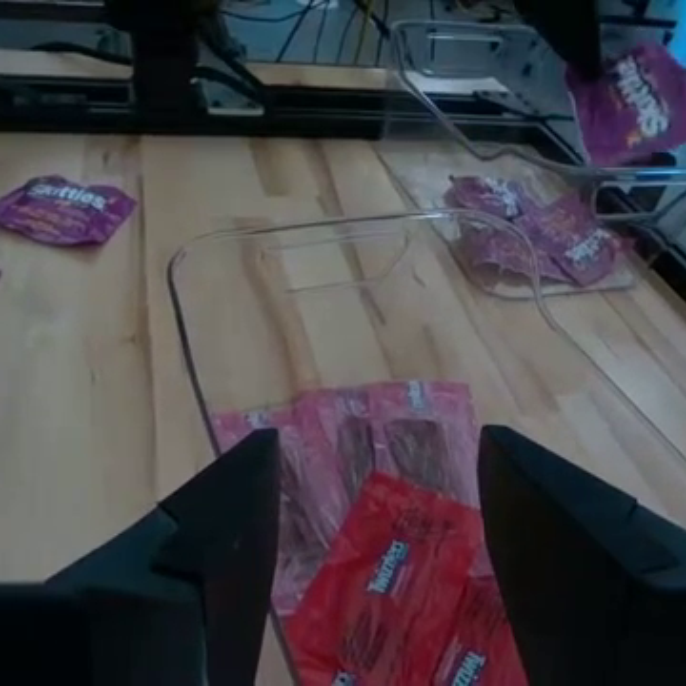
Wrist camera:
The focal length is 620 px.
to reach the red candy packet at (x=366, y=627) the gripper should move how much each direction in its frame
right 12 millimetres, down 126 millimetres, forward 87 millimetres
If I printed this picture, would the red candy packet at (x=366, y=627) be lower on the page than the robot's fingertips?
yes
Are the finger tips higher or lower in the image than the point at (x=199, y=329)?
lower
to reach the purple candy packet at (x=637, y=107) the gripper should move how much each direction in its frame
right 191 millimetres, up 61 millimetres, forward 309 millimetres
